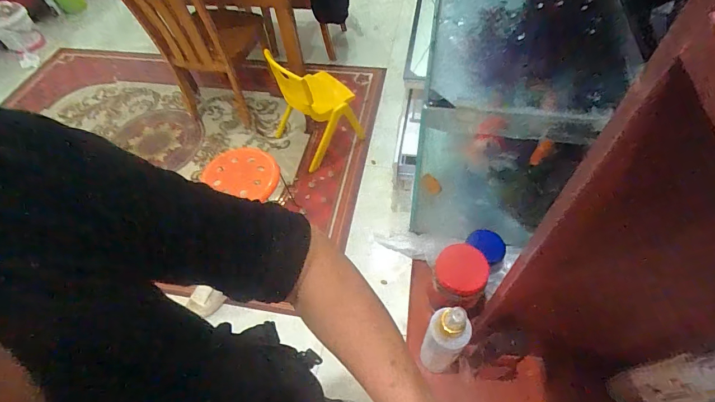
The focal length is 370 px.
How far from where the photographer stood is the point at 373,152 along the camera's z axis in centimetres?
172.2

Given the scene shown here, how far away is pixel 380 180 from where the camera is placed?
5.355 ft

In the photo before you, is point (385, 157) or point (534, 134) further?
point (385, 157)

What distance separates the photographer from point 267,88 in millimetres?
1961

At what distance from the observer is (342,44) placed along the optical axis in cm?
232.8

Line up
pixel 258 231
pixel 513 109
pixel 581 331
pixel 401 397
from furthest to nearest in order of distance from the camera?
pixel 581 331
pixel 513 109
pixel 258 231
pixel 401 397

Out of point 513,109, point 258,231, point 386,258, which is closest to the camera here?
point 258,231

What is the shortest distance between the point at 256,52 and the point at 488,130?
1727mm

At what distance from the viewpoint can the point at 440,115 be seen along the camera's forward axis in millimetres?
429

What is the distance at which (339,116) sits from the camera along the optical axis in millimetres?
1707

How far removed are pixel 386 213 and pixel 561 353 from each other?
115.8 centimetres

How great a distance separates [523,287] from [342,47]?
2172 millimetres

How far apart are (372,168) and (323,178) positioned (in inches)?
8.90

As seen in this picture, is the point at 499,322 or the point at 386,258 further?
the point at 386,258

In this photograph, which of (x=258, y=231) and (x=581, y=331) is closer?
(x=258, y=231)

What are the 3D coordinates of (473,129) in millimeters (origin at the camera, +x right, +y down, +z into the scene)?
(138, -85, 440)

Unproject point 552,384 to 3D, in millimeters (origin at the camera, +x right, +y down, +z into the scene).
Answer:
(268, 253, 507)

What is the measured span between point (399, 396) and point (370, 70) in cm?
194.4

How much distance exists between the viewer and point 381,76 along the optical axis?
200.1 cm

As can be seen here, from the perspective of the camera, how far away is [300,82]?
4.788 ft

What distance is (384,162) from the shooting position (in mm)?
1613

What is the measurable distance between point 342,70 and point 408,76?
652 mm

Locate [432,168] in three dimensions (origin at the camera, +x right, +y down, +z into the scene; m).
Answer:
(0.112, -0.048, 0.555)
